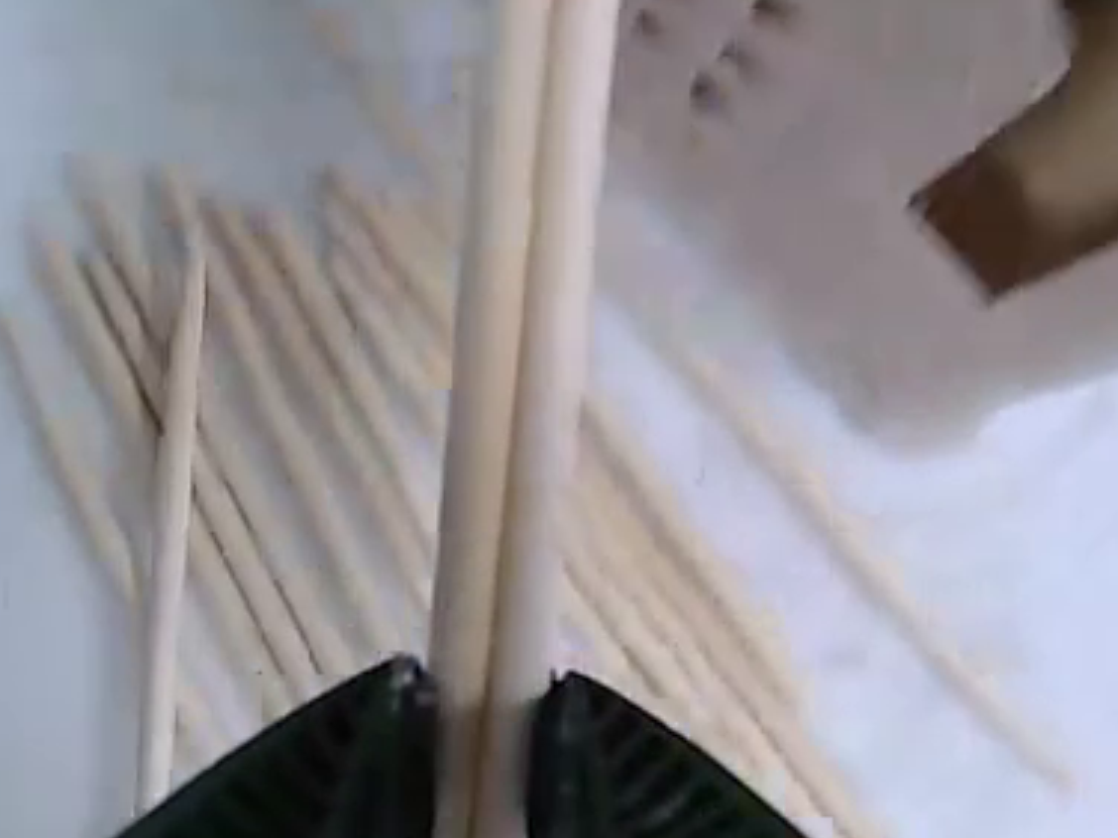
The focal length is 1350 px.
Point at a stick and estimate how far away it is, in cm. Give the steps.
Pixel: (807, 485)
Edges: (685, 350), (1059, 790)
Span in pixels = sqrt((1059 - 685)^2 + (790 - 350)^2) = 577 px
Real span ≈ 12.2 cm
Depth = focal length * real span / span in pixels = 1350 * 12.2 / 577 = 28.5 cm
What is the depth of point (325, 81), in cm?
27.0
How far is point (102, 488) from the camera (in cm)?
24.4
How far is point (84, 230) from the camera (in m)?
0.25
